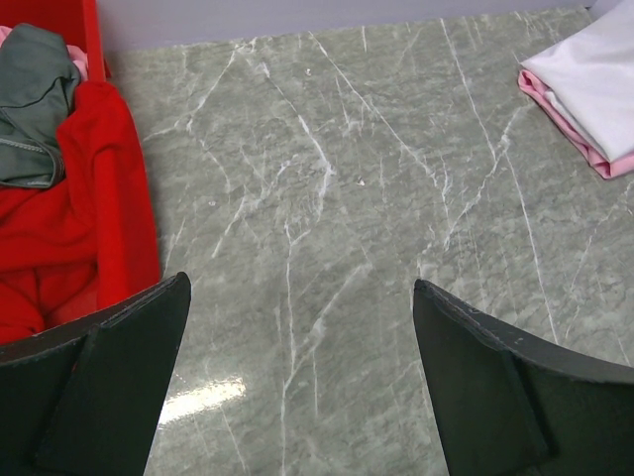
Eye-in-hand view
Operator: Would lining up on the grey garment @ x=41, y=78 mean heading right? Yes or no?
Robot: No
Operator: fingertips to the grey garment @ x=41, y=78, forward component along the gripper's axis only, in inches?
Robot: 11.0
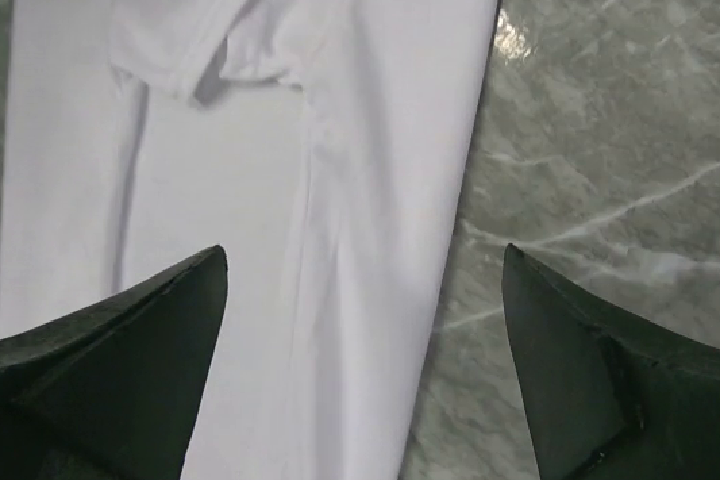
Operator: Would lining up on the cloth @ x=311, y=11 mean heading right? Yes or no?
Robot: No
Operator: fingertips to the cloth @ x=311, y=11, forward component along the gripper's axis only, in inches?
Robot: 5.6
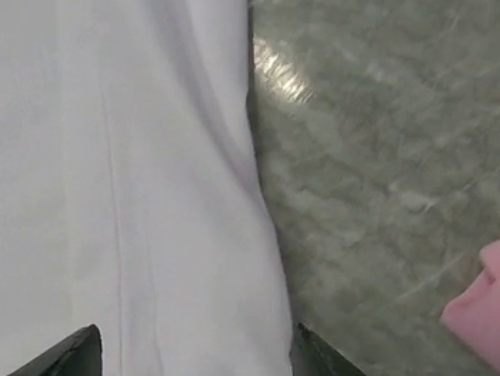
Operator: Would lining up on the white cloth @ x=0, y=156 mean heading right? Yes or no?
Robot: No
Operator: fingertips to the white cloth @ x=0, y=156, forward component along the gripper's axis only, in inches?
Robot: 4.5
